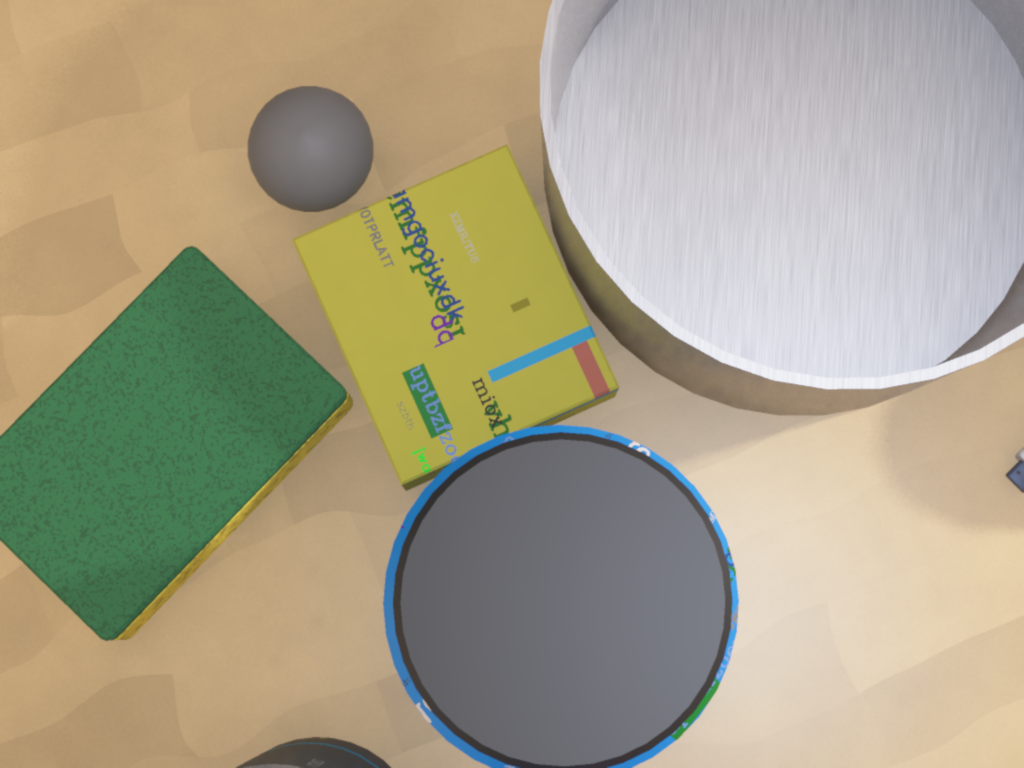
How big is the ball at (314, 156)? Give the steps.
Physical size ≈ 3.9 cm
Endpoints: (282, 92), (338, 205)
Size in the image = √((338 - 282)² + (205 - 92)²) = 126 px
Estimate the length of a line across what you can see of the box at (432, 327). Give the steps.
Physical size ≈ 7.3 cm
Endpoints: (348, 365), (564, 269)
Size in the image = √((564 - 348)² + (365 - 269)²) = 236 px
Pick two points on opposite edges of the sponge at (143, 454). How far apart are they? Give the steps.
Physical size ≈ 10.6 cm
Endpoints: (32, 571), (273, 320)
Size in the image = √((273 - 32)² + (571 - 320)²) = 348 px
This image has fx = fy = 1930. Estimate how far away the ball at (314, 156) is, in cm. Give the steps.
Depth = focal length · physical size / size in the image = 1930 · 3.9 / 126 = 59.7 cm
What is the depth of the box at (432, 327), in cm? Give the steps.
Depth = focal length · physical size / size in the image = 1930 · 7.3 / 236 = 59.7 cm
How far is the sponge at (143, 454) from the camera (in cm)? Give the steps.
Depth = focal length · physical size / size in the image = 1930 · 10.6 / 348 = 58.8 cm
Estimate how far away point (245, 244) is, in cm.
62.9
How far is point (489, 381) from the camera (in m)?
0.59
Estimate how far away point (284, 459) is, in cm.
59.1
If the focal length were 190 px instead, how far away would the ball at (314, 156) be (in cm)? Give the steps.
Depth = focal length · physical size / size in the image = 190 · 3.9 / 126 = 5.9 cm
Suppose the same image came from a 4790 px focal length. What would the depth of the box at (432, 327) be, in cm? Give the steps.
Depth = focal length · physical size / size in the image = 4790 · 7.3 / 236 = 148.2 cm
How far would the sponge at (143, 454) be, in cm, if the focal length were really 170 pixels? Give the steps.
Depth = focal length · physical size / size in the image = 170 · 10.6 / 348 = 5.2 cm
